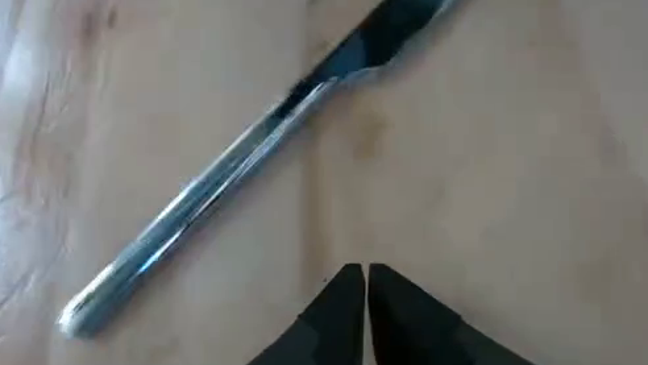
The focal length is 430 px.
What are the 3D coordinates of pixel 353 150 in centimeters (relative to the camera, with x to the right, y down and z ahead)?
(1.0, -1.0, 13.9)

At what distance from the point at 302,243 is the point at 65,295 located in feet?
0.253

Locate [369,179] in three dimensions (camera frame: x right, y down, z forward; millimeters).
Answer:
(14, -1, 133)

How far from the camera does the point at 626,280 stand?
109mm

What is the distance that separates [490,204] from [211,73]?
0.110 meters

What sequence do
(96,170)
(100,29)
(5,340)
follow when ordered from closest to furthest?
1. (5,340)
2. (96,170)
3. (100,29)

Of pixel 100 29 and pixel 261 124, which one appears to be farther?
pixel 100 29

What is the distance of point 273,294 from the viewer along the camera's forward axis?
0.400 feet

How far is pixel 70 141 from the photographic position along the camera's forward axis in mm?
161

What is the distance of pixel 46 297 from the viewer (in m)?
0.134

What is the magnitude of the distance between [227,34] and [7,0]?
12.1cm

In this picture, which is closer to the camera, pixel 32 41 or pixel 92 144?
pixel 92 144

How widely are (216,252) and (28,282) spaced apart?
6.5 centimetres

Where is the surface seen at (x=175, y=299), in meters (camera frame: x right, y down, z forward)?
(-0.044, 0.035, 0.126)

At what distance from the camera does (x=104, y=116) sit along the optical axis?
0.163 meters

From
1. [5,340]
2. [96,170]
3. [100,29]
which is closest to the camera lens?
[5,340]

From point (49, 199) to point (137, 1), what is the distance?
0.094 metres

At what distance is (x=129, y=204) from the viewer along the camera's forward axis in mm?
143

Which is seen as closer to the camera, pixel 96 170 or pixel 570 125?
pixel 570 125

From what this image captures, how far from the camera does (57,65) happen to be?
0.180 meters

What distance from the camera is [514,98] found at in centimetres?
13.8

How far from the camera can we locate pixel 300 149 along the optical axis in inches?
5.59

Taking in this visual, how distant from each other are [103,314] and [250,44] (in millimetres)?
107
